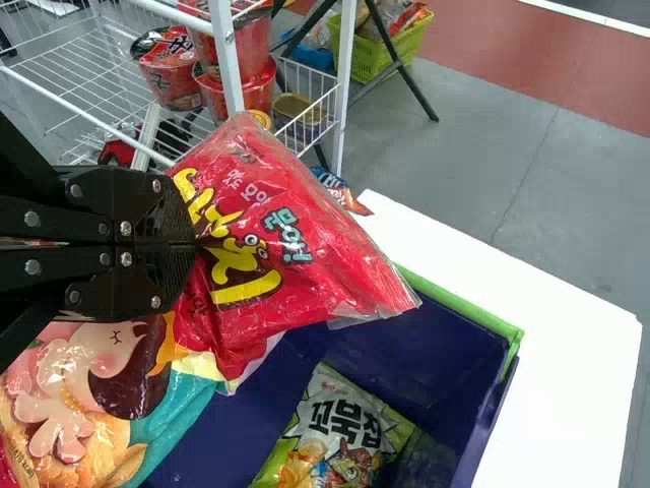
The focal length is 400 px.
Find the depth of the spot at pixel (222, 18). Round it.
0.4 m.
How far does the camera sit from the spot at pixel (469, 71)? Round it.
2.0 m.
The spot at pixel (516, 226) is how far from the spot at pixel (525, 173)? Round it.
0.3 m.
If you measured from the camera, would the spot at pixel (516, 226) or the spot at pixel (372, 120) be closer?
The spot at pixel (516, 226).
